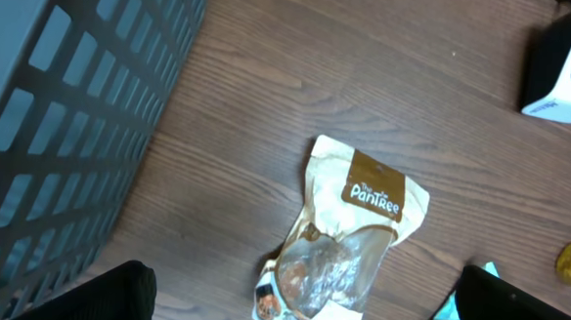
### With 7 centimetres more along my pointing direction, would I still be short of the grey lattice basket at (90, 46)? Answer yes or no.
Yes

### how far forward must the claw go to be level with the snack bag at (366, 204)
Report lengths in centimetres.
The snack bag at (366, 204) is 21.1 centimetres ahead.

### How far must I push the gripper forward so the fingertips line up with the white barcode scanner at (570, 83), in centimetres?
I'd say 28.9 centimetres.

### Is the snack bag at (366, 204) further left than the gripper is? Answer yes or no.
No

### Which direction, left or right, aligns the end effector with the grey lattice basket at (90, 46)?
Should be left.

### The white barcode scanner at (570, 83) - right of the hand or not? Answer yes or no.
Yes

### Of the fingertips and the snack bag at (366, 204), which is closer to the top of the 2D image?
The snack bag at (366, 204) is nearer the top of the 2D image than the fingertips.

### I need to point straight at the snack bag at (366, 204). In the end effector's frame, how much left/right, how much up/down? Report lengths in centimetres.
The gripper should go 6.6 centimetres to the right and 10.8 centimetres down.

